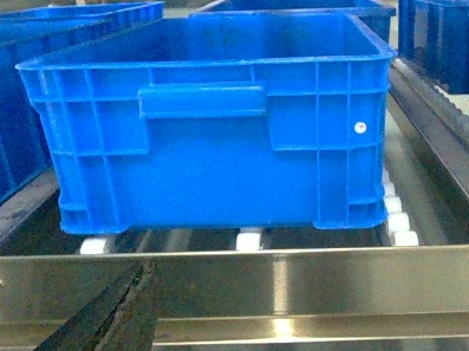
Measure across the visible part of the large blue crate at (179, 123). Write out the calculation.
Real size ≈ 29.5 cm
Edges: (44, 126), (384, 119)
Size in the image = √((384 - 44)² + (126 - 119)²) = 340 px
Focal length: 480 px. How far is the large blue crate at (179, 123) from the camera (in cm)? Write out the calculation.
Distance = focal length × real size / size in the image = 480 × 29.5 / 340 = 41.6 cm
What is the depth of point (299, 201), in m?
0.44
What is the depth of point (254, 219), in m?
0.45
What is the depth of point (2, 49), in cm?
50.3
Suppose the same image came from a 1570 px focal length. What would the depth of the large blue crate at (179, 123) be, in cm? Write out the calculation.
Distance = focal length × real size / size in the image = 1570 × 29.5 / 340 = 136.2 cm
